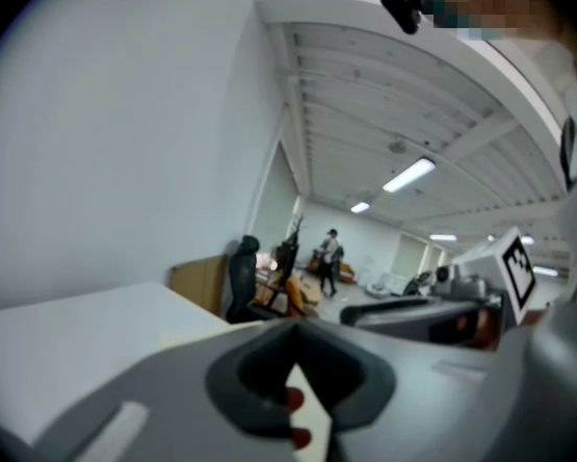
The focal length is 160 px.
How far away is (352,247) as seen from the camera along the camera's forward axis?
5044mm

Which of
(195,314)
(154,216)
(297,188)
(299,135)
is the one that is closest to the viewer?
(195,314)

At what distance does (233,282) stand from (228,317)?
353 millimetres

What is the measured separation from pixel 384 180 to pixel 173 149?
3423mm

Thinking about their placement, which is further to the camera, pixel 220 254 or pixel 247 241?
pixel 247 241

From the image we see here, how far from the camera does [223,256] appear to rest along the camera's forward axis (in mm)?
1223

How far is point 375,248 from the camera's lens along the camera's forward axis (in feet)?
16.10

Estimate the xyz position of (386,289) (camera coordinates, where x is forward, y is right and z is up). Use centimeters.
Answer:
(432.1, 315.5, -187.5)

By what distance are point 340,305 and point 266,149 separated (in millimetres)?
3393

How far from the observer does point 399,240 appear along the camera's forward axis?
4844mm

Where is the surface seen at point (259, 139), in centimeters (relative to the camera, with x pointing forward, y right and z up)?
(130.3, -26.4, 82.2)

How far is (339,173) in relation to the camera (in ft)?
10.86

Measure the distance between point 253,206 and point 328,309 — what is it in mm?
2615

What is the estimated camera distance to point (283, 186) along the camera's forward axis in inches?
125.33

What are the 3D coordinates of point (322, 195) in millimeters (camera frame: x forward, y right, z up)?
(5173, 1155, 1226)

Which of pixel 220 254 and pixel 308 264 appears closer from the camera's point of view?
pixel 220 254

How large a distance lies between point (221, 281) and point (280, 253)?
2.19 m

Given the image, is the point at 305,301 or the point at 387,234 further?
the point at 387,234

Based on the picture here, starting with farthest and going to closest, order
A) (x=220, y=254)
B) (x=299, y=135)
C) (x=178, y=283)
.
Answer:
(x=299, y=135)
(x=220, y=254)
(x=178, y=283)

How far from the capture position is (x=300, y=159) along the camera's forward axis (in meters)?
2.84

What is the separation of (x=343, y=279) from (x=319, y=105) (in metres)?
4.88

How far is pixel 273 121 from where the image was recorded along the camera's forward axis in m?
1.44

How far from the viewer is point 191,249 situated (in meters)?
0.86
